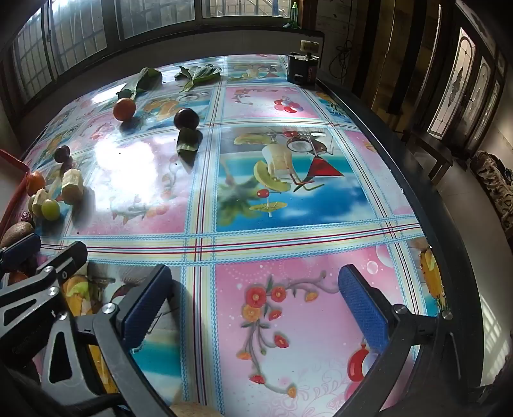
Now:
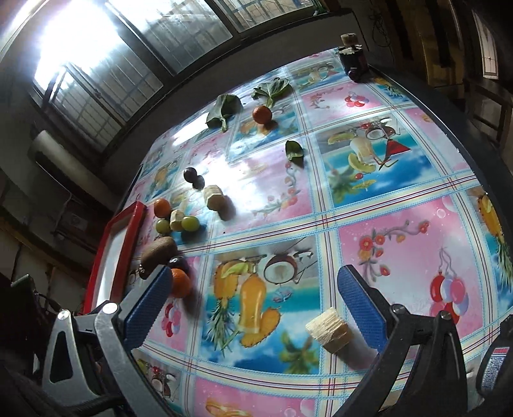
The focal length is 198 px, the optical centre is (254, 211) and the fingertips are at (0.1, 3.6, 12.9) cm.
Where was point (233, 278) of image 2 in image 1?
[77, 301]
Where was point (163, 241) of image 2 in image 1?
[19, 226]
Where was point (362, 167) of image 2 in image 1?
[271, 182]
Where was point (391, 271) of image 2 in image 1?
[290, 342]
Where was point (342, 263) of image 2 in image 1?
[215, 319]
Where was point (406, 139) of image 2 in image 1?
[340, 161]
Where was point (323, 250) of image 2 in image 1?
[189, 293]
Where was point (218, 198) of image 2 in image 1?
[74, 189]
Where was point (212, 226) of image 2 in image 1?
[69, 221]
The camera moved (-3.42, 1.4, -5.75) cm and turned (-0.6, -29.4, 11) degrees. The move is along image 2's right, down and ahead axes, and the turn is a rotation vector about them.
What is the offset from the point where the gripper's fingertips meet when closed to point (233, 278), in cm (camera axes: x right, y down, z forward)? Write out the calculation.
In image 1: (77, 301)
Lens distortion: too large to triangulate
Estimated depth: about 19.8 cm
Right of the camera: about -2.2 cm
Down from the camera: about 7.1 cm
Offset = (right, down, depth) - fingertips = (-2.2, 7.1, 19.8) - (0.1, 3.6, 12.9) = (-2.3, 3.5, 6.9) cm
Between the fingers? no
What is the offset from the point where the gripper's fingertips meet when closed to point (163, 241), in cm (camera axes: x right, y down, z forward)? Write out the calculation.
In image 1: (19, 226)
Lens distortion: too large to triangulate
Estimated depth: about 25.0 cm
Right of the camera: about -12.6 cm
Down from the camera: about 4.1 cm
Offset = (right, down, depth) - fingertips = (-12.6, 4.1, 25.0) - (0.1, 3.6, 12.9) = (-12.7, 0.5, 12.1) cm
Between the fingers? no
